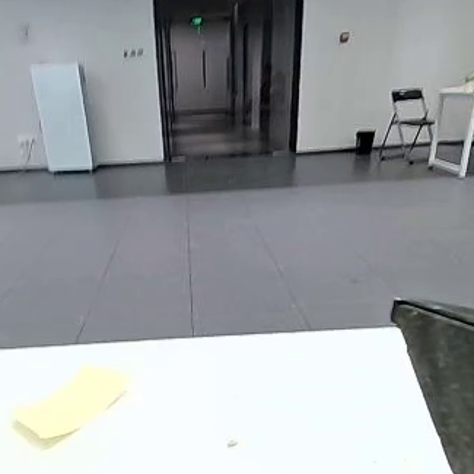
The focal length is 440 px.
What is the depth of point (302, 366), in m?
0.373
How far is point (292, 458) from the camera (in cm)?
28.2
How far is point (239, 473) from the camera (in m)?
0.275
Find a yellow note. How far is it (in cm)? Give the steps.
Pixel: (95, 388)
Edges: (31, 429), (120, 374)
Span in pixels = sqrt((120 - 31)**2 + (429 - 374)**2) = 105 px
True span ~ 8.1 cm
Depth = focal length * true span / span in pixels = 440 * 8.1 / 105 = 33.9 cm
